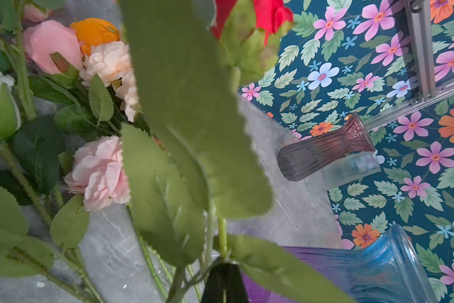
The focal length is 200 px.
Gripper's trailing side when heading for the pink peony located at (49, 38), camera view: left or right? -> right
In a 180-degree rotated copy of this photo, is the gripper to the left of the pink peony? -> yes
